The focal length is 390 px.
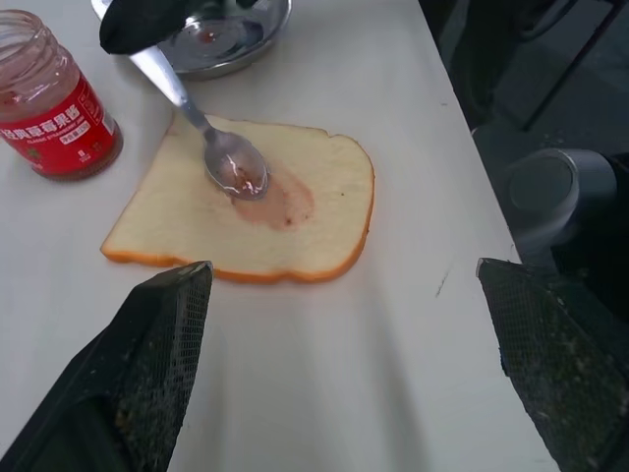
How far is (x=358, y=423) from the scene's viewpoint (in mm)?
162

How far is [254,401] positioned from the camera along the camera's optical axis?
169mm

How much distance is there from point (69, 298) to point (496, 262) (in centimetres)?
20.4

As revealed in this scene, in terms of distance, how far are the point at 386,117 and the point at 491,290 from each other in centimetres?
18.2

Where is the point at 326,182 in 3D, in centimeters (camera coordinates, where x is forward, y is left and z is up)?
(22.1, -0.7, 3.2)

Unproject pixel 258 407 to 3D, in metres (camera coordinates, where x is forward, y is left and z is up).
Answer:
(0.167, 0.024, -0.074)

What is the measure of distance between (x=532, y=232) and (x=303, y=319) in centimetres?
23.2

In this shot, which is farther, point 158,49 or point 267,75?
point 267,75

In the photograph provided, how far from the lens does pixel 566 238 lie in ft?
1.015

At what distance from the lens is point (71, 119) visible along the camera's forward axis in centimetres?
20.7

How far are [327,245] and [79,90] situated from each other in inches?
6.19

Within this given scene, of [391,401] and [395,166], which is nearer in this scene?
[391,401]

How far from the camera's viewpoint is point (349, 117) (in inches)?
10.00

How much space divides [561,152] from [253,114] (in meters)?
0.246

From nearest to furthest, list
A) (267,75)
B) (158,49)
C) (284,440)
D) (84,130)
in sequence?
(284,440) → (158,49) → (84,130) → (267,75)

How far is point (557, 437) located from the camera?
6.9 cm

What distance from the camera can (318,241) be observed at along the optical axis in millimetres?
202

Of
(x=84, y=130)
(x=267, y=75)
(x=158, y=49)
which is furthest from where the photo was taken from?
(x=267, y=75)

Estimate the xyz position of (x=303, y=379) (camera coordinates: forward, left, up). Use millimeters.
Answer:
(173, 5, -63)

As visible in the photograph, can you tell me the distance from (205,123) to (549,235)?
0.273 m

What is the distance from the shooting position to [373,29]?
30.1 cm

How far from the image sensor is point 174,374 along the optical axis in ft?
0.241

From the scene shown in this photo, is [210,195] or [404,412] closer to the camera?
[404,412]
